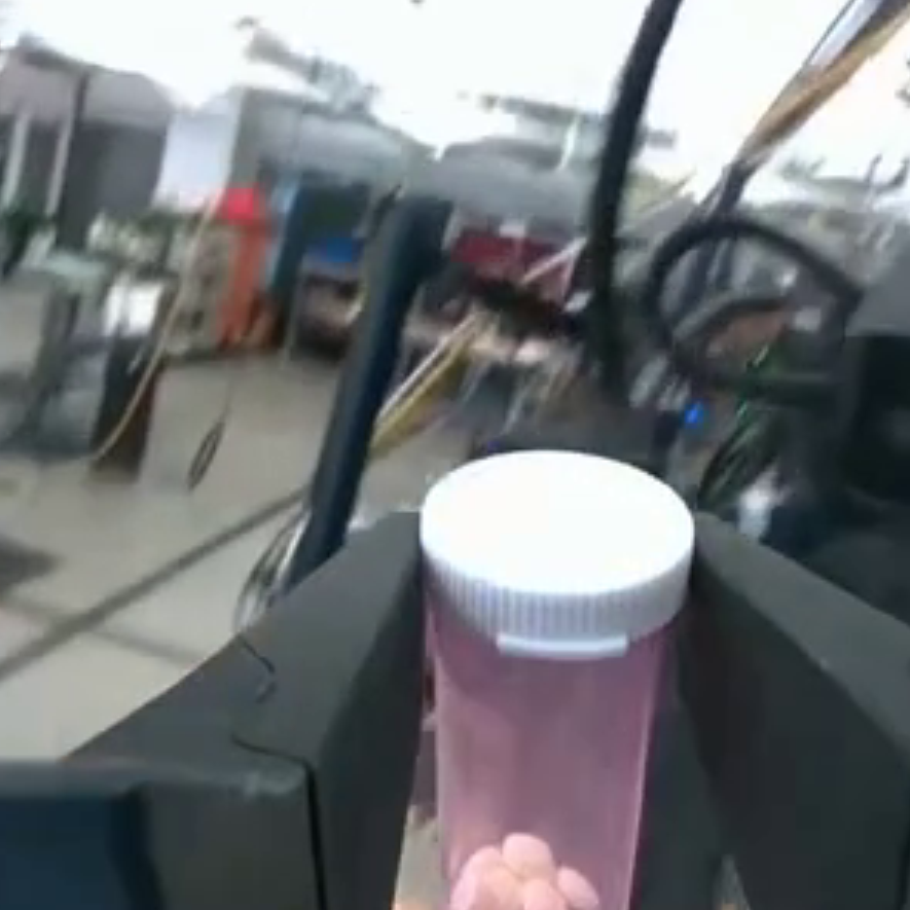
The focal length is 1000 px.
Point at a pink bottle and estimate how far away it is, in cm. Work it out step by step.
Pixel: (556, 529)
Edge pixels: (436, 689), (658, 689)
Size in pixels = 658 - 436 = 222 px
True size ≈ 2.2 cm
Depth = focal length · true size / size in pixels = 1000 · 2.2 / 222 = 9.9 cm
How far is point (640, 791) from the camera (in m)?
0.104
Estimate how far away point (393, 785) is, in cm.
8.5
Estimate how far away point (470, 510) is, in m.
0.101
